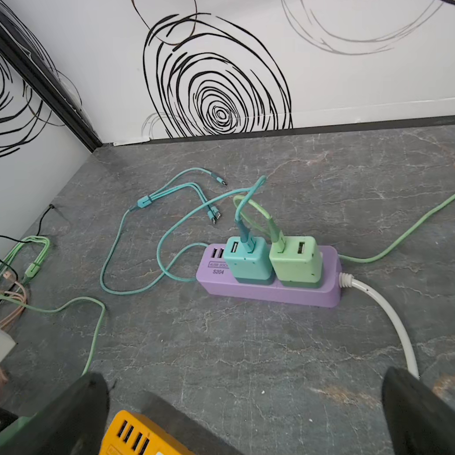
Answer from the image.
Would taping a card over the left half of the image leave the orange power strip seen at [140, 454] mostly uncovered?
No
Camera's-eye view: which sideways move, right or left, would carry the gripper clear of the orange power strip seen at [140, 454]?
Right
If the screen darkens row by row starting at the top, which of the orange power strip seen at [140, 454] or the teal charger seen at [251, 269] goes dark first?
The teal charger
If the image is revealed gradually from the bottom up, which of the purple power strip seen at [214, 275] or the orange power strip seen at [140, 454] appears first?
The orange power strip
